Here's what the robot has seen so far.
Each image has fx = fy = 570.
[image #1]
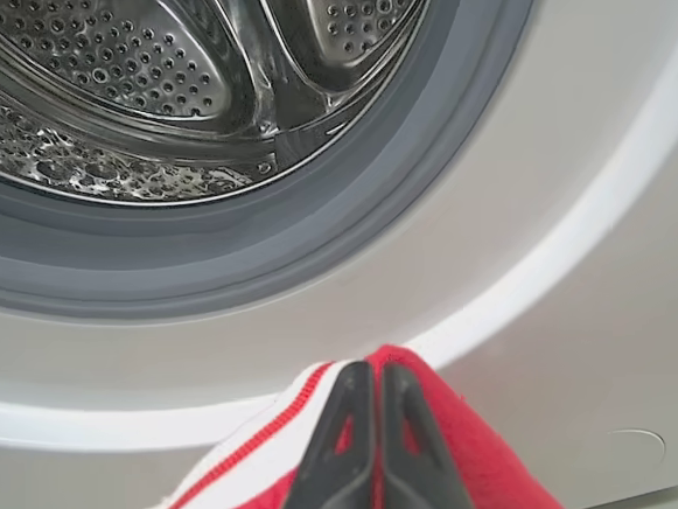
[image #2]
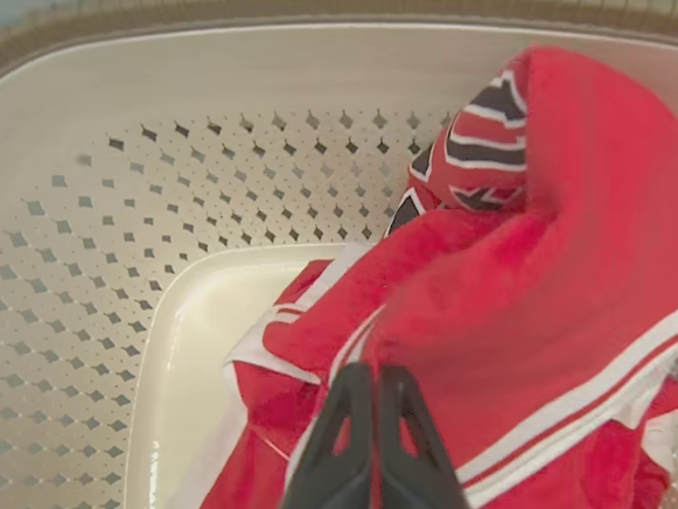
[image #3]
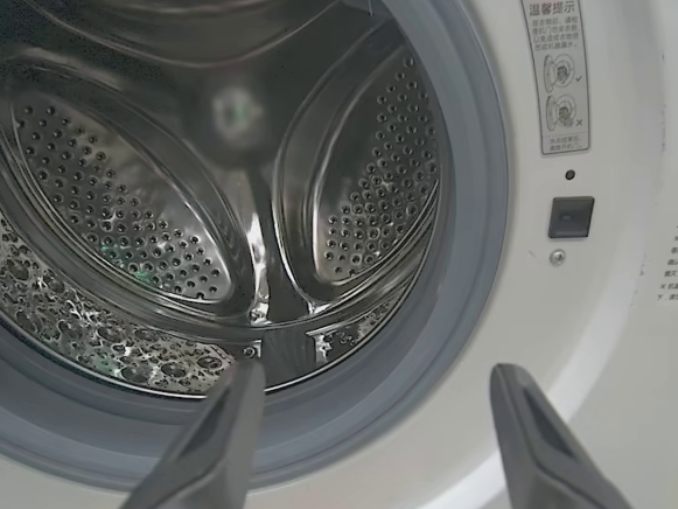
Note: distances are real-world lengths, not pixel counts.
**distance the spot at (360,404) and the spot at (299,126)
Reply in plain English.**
Between the spot at (360,404) and the spot at (299,126), the distance is 13 inches.

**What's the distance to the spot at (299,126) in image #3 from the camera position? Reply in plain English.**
The distance from the camera to the spot at (299,126) in image #3 is 23 inches.

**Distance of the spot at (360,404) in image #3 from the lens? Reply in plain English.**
Judging by eye, the spot at (360,404) in image #3 is 12 inches from the camera.

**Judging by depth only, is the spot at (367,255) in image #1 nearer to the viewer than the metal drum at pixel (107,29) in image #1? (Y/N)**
Y

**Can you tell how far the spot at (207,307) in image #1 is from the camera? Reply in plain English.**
From the lens, the spot at (207,307) in image #1 is about 10 inches away.

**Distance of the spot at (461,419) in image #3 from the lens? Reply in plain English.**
Judging by eye, the spot at (461,419) in image #3 is 12 inches from the camera.

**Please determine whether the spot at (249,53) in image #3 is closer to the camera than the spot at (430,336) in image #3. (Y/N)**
N

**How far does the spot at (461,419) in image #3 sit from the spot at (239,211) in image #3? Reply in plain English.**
Taking depth into account, the spot at (239,211) in image #3 and the spot at (461,419) in image #3 are 15 inches apart.

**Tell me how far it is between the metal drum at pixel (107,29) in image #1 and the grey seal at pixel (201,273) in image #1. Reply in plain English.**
Going straight from the metal drum at pixel (107,29) in image #1 to the grey seal at pixel (201,273) in image #1 covers 14 inches.

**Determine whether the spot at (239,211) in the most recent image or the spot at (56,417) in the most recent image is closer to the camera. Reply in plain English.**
Of the spot at (56,417) in the most recent image and the spot at (239,211) in the most recent image, the one nearer the lens is the spot at (56,417) in the most recent image.

